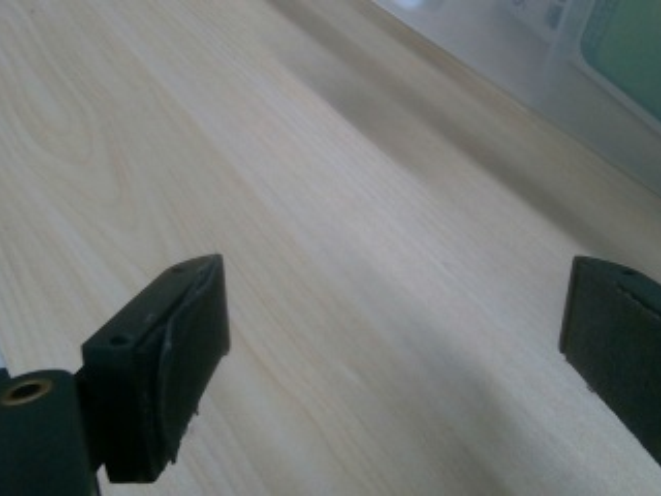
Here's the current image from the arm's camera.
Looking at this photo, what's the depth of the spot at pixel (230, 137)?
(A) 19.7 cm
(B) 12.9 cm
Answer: A
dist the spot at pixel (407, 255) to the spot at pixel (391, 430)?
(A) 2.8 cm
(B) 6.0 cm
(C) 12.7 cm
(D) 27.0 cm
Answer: B
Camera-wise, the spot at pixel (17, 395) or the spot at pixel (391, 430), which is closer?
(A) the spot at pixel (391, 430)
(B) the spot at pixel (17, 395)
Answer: B
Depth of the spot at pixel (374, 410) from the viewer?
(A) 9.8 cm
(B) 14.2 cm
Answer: B
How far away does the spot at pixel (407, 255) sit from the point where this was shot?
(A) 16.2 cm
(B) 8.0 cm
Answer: A
